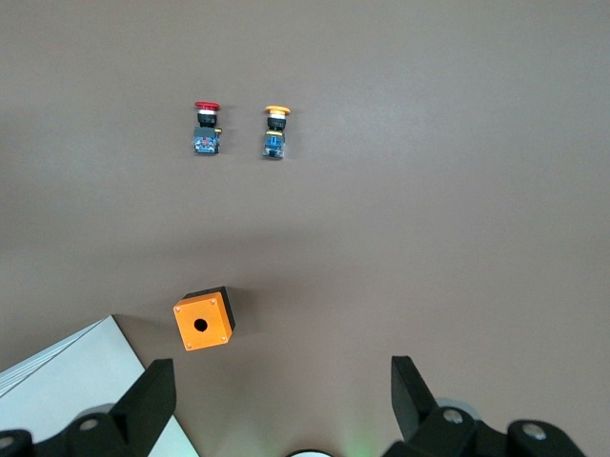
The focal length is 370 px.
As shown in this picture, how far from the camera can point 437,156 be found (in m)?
0.602

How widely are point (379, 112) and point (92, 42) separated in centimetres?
46.7

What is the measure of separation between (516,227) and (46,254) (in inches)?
31.81

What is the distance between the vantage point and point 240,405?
0.684m

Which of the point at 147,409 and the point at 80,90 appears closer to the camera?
the point at 147,409

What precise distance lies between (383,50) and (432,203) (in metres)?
0.256

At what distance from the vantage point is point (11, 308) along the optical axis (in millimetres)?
649

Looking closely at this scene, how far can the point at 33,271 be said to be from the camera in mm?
639

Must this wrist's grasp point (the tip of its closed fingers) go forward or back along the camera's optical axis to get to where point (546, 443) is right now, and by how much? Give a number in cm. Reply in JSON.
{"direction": "back", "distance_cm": 7.3}

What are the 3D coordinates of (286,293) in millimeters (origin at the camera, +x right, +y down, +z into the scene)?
(-36, 111, 645)

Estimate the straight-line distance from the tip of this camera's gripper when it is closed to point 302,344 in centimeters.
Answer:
51.8

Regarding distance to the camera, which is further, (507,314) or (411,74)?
(507,314)

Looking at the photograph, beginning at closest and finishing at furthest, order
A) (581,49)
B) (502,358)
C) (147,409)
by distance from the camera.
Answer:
(147,409) → (581,49) → (502,358)

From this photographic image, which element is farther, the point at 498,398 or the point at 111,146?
the point at 498,398

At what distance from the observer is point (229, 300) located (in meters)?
0.648

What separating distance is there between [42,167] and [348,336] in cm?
59.6

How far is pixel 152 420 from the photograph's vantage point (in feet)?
0.420

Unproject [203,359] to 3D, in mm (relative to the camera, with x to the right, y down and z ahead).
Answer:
(-189, 236, 668)

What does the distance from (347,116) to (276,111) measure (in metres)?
0.114

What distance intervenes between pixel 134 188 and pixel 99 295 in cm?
20.3

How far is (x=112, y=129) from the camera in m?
0.598

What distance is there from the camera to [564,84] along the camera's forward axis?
1.904ft

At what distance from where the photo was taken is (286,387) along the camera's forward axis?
0.677 meters

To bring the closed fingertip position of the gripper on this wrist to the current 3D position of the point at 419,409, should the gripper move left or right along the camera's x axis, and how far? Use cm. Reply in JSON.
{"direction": "right", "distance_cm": 4.6}

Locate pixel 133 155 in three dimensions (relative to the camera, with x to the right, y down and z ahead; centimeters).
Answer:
(-28.6, -12.3, 60.6)

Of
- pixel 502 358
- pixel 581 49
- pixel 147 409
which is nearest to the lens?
pixel 147 409

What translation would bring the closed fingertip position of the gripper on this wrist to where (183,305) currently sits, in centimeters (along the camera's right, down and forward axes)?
(-18.6, 6.0, 42.3)
